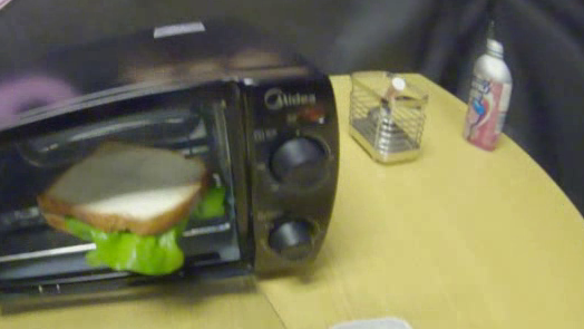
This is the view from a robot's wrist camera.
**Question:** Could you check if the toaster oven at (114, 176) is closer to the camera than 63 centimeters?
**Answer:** yes

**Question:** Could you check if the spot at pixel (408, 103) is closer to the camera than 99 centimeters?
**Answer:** yes

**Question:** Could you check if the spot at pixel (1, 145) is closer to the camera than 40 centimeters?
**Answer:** yes

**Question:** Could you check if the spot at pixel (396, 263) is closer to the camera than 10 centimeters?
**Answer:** no

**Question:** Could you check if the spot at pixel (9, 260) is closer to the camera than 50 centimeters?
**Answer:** yes

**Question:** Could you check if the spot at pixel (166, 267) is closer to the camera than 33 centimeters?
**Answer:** yes

